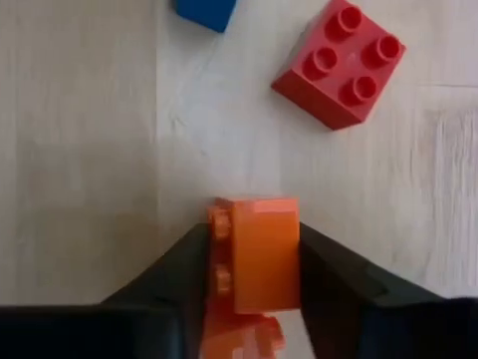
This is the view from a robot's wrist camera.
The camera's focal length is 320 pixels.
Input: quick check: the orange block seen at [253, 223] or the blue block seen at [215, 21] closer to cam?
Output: Going with the orange block.
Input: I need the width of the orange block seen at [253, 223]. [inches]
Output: The orange block seen at [253, 223]: about 0.9 inches.
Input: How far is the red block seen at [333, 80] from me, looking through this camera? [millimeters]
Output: 106 millimeters, roughly.
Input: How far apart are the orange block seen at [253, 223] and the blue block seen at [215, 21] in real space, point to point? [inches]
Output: 2.8 inches or so.
